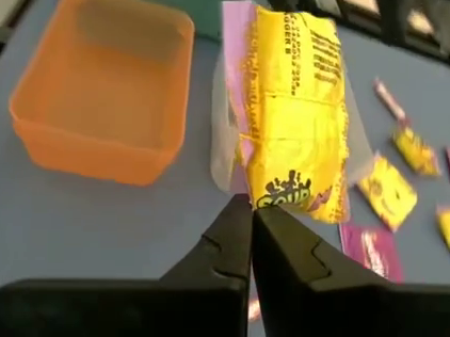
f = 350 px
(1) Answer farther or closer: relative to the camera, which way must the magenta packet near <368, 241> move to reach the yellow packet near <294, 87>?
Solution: Closer.
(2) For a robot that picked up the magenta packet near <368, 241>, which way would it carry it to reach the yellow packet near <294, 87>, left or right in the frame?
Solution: Left.
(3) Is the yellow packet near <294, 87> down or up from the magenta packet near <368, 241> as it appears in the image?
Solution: Up.
